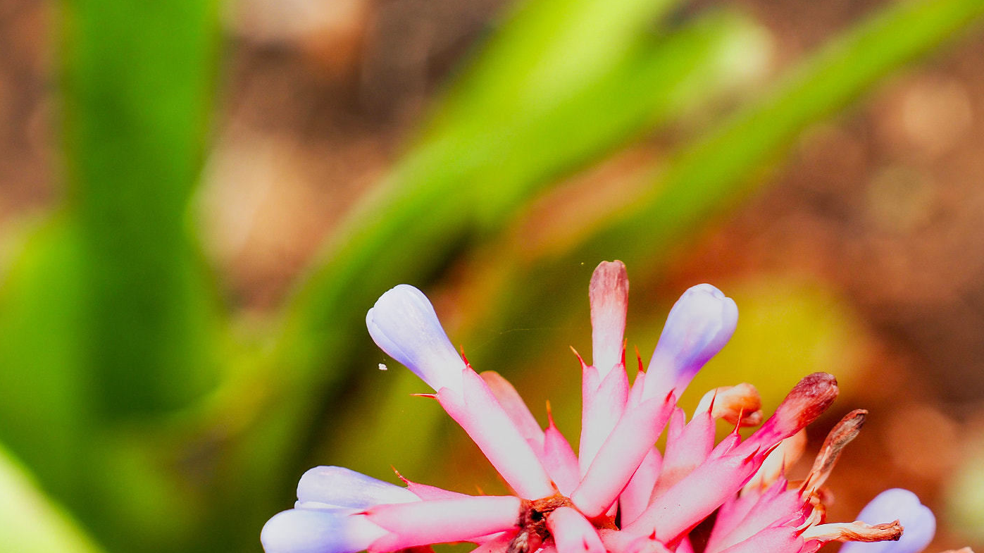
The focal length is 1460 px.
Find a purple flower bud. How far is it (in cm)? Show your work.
Location: (315, 535)
Edge pixels: (259, 540), (382, 529)
Apparent size = sqrt((382 - 259)^2 + (540 - 529)^2) = 123 px
Physical size ≈ 1.1 cm
Distance from the camera = focal length * physical size / apparent size = 1460 * 1.1 / 123 = 13.1 cm
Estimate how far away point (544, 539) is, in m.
0.13
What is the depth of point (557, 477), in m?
0.14
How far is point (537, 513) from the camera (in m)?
0.13
